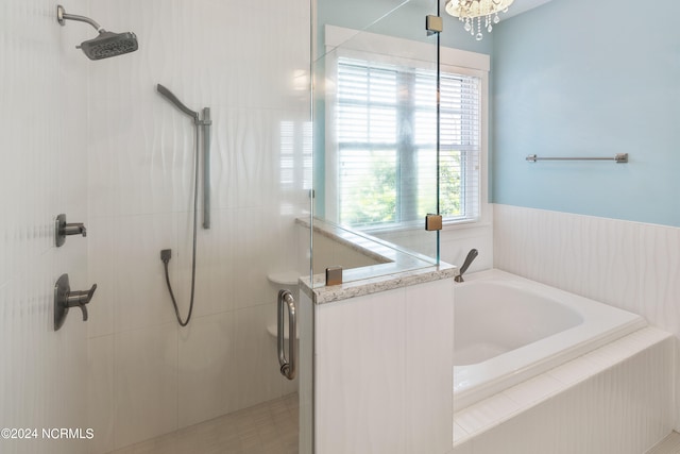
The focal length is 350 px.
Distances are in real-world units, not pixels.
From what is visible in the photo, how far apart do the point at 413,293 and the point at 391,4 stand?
3.79 feet

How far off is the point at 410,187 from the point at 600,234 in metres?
1.64

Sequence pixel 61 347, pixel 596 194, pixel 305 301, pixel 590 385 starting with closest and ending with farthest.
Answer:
pixel 305 301
pixel 61 347
pixel 590 385
pixel 596 194

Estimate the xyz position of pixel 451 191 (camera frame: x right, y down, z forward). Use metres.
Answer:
(0.86, -0.27, 2.73)

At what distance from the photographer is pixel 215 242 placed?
1.91 m

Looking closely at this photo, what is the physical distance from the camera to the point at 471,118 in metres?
2.76

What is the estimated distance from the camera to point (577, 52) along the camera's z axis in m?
2.26

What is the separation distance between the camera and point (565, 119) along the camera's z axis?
234 cm

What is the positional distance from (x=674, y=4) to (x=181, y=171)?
8.79ft

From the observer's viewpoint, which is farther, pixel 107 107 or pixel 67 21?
pixel 107 107

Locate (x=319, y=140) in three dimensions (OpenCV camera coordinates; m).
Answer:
(-0.09, -0.39, 1.60)

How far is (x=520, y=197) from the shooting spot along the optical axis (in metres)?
2.70

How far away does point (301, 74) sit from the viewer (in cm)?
208

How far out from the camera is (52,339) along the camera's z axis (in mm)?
1054

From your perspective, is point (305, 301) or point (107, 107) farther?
point (107, 107)

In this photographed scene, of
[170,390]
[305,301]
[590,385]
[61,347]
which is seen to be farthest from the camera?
[170,390]

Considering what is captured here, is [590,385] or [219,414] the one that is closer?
[590,385]

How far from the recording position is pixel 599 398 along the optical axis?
1.50 meters

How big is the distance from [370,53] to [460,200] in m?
1.54

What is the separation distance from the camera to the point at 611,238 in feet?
7.05

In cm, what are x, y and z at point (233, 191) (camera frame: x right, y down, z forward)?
(-59, -19, 193)

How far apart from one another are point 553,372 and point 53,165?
202 centimetres

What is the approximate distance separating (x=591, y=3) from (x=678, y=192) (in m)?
1.26
